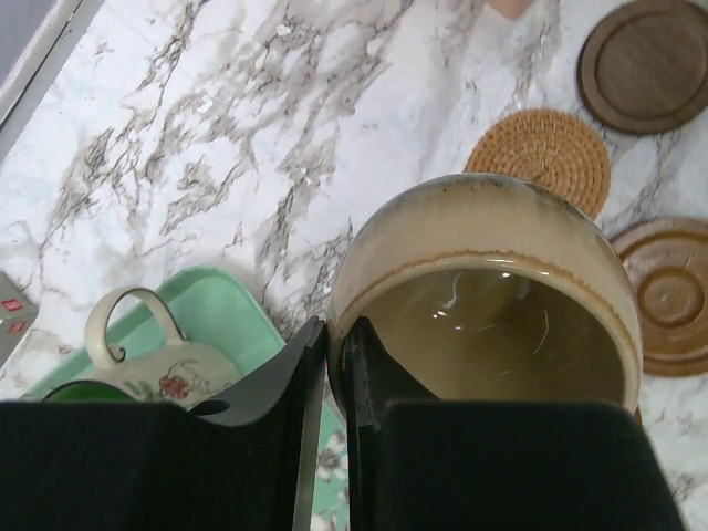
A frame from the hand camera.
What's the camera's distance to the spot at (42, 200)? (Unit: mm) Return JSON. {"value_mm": 386}
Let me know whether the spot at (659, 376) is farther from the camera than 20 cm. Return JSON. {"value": true}
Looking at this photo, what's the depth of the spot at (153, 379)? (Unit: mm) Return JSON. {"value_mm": 274}
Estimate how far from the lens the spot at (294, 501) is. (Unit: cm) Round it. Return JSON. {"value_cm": 8}
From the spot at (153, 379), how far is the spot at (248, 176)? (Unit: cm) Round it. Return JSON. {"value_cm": 17}
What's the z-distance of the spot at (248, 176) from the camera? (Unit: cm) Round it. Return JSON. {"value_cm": 35}
